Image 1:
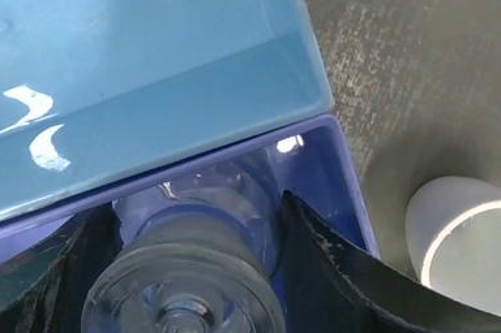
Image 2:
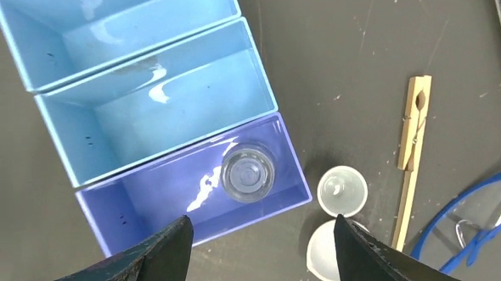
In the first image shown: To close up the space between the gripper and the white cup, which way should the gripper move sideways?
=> right
